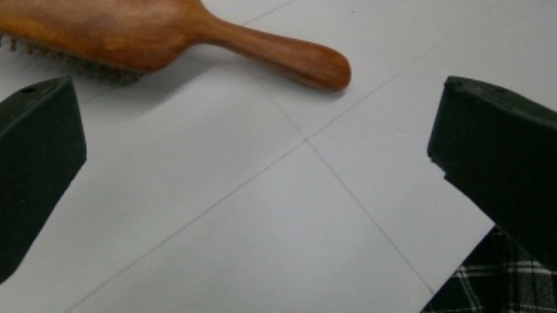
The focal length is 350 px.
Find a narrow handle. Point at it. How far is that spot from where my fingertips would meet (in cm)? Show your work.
Where the fingertips would meet: at (249, 105), depth ~ 10.8 cm
Narrow handle: at (305, 60), depth ~ 22.0 cm
Ahead = object depth - fingertip depth = 22.0 - 10.8 = 11.2 cm
Right of the fingertips ~ 4.0 cm
Down from the fingertips ~ -3.3 cm
Total distance = sqrt(ahead**2 + right**2 + down**2) = sqrt(11.2**2 + 4.0**2 + (-3.3)**2) = 12.3 cm
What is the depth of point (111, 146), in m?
0.196
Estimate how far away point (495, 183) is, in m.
0.075
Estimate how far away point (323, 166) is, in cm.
21.1
